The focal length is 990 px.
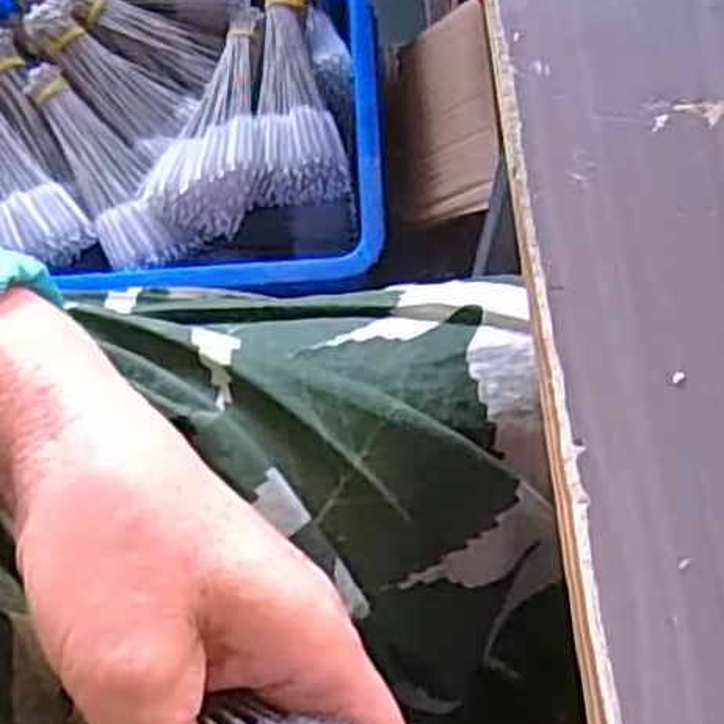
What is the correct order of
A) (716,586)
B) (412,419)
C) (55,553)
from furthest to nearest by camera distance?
1. (412,419)
2. (716,586)
3. (55,553)

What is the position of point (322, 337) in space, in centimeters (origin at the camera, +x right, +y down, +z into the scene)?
(-1.6, -1.1, 40.6)

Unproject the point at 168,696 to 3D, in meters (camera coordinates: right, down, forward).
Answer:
(-0.042, 0.072, 0.234)

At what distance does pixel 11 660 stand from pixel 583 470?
0.170 meters

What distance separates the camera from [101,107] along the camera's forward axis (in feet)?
2.706

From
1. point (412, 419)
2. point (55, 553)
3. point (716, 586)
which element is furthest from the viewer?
point (412, 419)

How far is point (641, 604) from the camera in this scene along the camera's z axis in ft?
0.944

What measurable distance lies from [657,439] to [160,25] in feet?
2.240

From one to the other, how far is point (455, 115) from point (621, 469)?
1.814ft

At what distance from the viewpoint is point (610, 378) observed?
0.993ft

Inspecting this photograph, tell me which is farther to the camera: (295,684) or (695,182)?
(695,182)

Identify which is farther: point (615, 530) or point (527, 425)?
point (527, 425)

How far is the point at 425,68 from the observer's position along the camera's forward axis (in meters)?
0.836

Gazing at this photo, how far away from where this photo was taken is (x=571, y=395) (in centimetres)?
30.2

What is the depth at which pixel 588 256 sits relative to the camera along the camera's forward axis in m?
0.311

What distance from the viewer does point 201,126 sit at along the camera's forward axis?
79.0 centimetres

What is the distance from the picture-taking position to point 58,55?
0.823m

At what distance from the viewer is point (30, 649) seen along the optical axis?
30.0cm

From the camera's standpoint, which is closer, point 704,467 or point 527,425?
point 704,467

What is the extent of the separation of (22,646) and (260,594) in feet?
0.309

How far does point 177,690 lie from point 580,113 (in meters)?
0.209

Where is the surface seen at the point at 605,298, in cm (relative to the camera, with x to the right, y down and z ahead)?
(7.7, -2.0, 30.8)

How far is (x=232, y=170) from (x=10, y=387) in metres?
0.540
